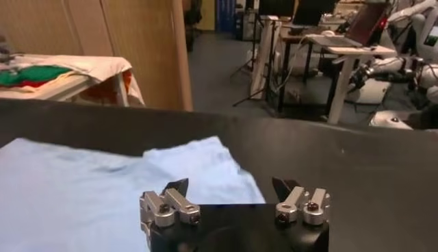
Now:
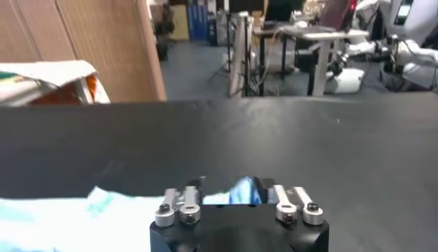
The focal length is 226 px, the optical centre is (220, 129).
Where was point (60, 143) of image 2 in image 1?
[116, 143]
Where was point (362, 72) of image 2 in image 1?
[387, 84]
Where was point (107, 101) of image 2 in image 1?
[139, 95]
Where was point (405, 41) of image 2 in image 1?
[430, 65]
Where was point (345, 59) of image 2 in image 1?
[369, 73]
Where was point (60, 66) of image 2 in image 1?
[103, 62]
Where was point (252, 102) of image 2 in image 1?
[271, 123]
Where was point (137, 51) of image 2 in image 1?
[167, 47]
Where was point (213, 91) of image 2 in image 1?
[234, 88]
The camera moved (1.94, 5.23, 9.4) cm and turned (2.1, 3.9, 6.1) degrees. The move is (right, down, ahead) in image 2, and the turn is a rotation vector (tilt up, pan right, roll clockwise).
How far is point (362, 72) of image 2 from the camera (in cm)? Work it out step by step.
In image 1: (387, 84)
Lens distortion: small
Without the rotation = (387, 84) rotated by (-2.1, -3.9, -6.1) degrees = (358, 79)
Disparity in y = 79 - 72 = 7 px, too small to triangulate
Depth by eye ≈ 249.2 cm
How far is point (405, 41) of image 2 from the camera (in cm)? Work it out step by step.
In image 1: (430, 65)
Lens distortion: small
Without the rotation = (430, 65) rotated by (-2.1, -3.9, -6.1) degrees = (394, 58)
Disparity in y = 58 - 41 = 17 px
Pixels from centre = 58 - 129 = -71 px
Depth = (focal length × move down - pixels from centre × move ahead) / disparity = (226 × 5.23 - (-71) × 9.4) / 17 = (1181.98 - (-667.4)) / 17 = 1849.38 / 17 = 108.8 cm
